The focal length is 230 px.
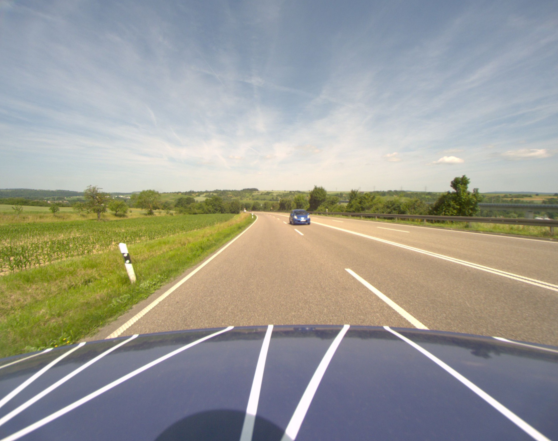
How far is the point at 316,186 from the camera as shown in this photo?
213 ft

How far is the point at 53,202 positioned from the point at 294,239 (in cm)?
5891

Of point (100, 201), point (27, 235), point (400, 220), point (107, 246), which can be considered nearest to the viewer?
point (107, 246)

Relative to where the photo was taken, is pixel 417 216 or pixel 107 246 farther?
pixel 417 216

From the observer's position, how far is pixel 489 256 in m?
7.46

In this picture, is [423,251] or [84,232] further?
[84,232]

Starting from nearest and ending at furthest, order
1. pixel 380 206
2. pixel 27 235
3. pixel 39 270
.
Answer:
pixel 39 270 < pixel 27 235 < pixel 380 206

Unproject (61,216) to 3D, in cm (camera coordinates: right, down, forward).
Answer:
(-4761, -86, 4766)

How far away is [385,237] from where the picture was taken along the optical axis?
41.4 ft

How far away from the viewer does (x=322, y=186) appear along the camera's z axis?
213 feet

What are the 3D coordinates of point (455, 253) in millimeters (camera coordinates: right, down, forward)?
(6198, 1137, 8214)

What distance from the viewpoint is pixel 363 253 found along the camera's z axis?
817 centimetres

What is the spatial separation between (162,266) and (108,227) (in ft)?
79.8

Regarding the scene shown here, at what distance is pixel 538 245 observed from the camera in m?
9.49

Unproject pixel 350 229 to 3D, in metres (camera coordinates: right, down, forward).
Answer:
(5.56, 0.65, 17.74)

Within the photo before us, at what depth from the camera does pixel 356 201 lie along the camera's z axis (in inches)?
1566

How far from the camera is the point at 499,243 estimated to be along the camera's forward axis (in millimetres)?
10252

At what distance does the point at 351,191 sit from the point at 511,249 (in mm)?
33180

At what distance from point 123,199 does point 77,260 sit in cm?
7607

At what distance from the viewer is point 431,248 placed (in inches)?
351

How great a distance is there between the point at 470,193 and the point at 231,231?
18658 millimetres

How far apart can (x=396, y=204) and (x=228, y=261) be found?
25.1 m

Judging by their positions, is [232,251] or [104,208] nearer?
[232,251]
